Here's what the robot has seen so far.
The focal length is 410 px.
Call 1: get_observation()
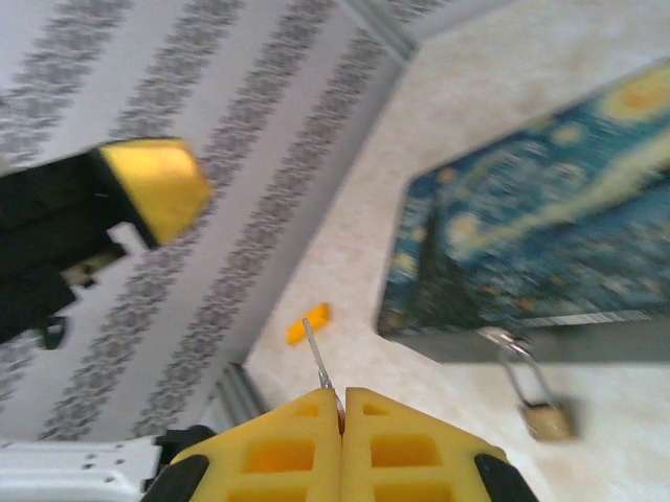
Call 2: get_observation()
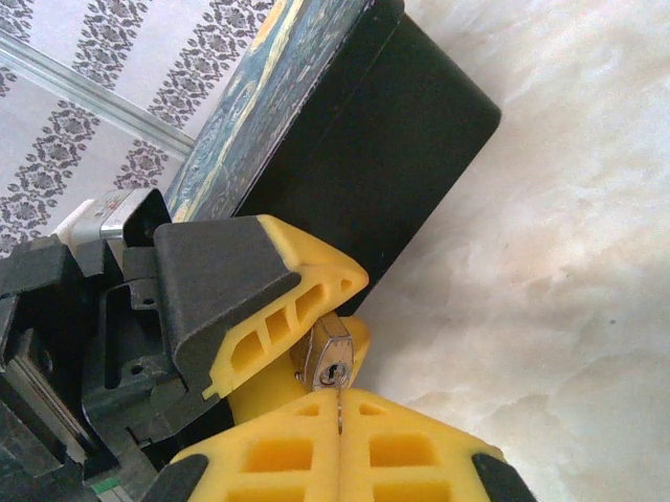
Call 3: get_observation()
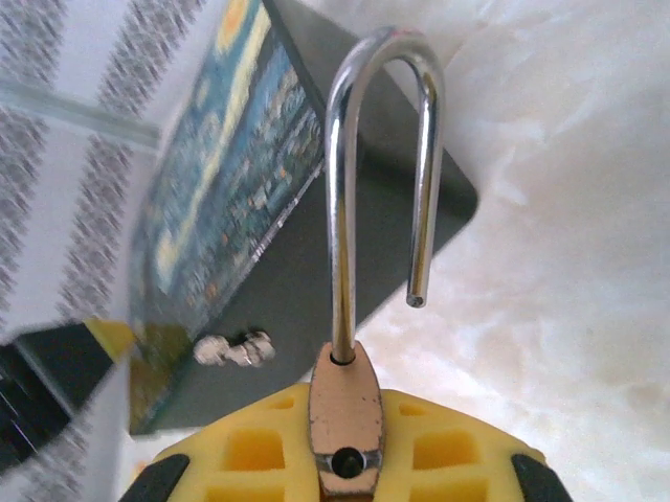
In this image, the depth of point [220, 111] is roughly nine inches.
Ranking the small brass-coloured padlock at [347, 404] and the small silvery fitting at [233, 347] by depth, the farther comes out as the small silvery fitting.
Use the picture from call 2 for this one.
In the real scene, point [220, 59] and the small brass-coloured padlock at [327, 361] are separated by twenty-five inches, point to point.
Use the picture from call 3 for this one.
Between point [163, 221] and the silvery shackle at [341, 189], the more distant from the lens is point [163, 221].
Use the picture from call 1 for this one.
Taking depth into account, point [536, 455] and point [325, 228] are twenty inches apart.
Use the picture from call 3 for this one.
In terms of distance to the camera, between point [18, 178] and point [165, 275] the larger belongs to point [18, 178].
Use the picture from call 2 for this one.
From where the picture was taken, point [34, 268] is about four inches away.
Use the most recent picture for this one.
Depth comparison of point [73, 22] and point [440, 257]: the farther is point [73, 22].
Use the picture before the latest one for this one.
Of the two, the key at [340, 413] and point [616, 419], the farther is point [616, 419].
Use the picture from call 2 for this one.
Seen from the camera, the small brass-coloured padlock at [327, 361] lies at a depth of five inches.
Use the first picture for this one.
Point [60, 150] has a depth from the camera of twenty-five inches.
